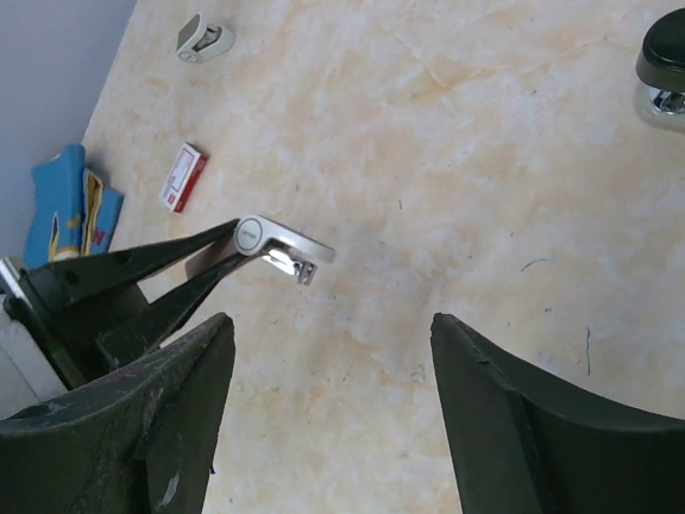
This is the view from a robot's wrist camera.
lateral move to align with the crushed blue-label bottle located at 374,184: Not found.
